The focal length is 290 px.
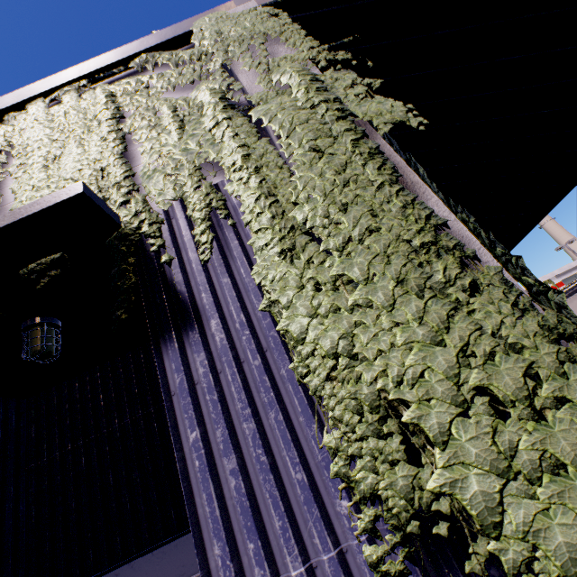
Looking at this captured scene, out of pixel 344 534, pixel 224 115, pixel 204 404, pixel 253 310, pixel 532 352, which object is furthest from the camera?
pixel 224 115

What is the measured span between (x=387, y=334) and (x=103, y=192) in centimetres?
279

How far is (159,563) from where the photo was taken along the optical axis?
3.27 meters

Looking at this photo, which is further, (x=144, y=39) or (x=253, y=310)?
(x=144, y=39)

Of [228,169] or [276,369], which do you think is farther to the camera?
[228,169]

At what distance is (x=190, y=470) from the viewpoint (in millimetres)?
1656

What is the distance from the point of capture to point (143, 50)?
11.8 ft

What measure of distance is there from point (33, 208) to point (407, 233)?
8.44 feet

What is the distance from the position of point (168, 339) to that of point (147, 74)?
3.50 m

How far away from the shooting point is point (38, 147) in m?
3.12

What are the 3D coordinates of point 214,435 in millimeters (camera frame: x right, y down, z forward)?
(-442, 875, 1713)

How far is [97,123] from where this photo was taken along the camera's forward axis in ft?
10.3

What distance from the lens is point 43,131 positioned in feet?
10.6

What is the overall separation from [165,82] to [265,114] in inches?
71.5

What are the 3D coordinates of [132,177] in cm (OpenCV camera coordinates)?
(-152, -108, 280)

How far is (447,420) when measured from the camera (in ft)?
4.13

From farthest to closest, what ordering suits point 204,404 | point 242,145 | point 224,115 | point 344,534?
point 224,115 > point 242,145 > point 204,404 > point 344,534

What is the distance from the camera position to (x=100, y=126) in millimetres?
3139

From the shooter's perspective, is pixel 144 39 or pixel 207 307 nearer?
pixel 207 307

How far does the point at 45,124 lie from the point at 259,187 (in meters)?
2.92

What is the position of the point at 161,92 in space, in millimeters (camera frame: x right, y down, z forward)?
(-1460, -2261, 3326)

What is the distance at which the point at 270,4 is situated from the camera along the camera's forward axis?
338 centimetres

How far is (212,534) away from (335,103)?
303 centimetres
